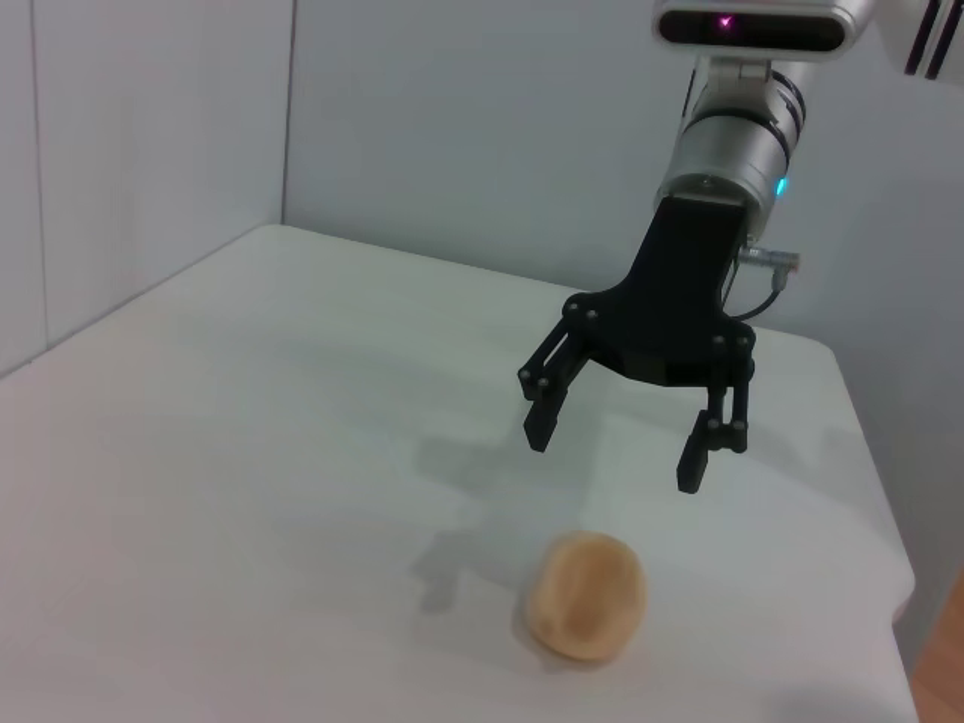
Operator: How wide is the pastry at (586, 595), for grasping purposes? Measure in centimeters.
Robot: 5.5 centimeters
